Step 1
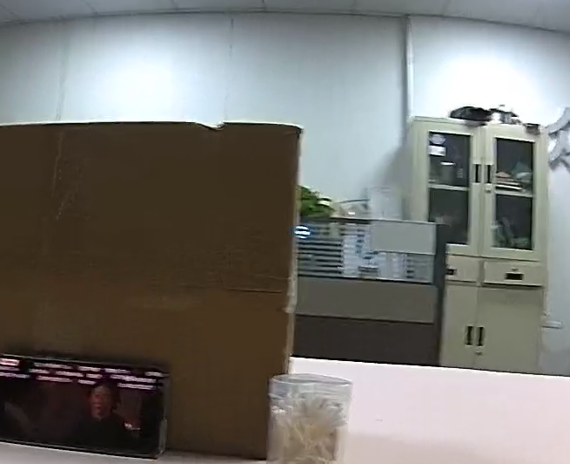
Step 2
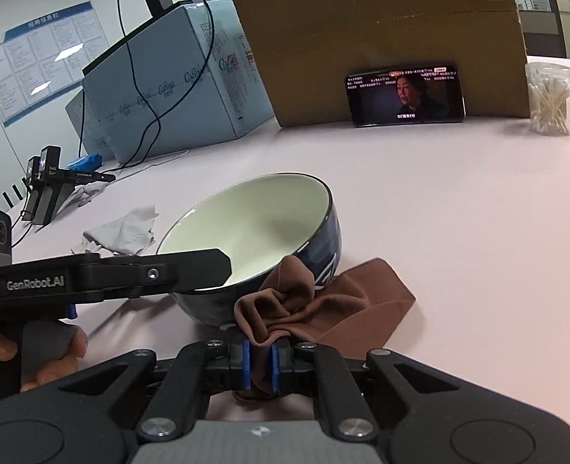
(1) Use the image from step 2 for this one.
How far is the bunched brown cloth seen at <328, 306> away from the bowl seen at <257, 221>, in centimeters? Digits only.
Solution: 10
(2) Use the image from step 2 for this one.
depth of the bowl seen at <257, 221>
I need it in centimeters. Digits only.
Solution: 23
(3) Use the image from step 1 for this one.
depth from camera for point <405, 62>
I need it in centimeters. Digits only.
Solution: 435
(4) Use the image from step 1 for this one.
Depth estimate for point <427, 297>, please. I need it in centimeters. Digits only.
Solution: 247
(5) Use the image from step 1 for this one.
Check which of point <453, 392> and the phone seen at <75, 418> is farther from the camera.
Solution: point <453, 392>
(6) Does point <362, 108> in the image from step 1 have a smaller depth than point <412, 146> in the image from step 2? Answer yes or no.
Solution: no
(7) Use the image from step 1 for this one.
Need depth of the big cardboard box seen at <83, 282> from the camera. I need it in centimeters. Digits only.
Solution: 54
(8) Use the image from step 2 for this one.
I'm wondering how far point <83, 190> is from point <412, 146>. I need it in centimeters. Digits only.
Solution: 77
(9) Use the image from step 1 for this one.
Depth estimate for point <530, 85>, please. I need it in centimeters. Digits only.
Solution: 422
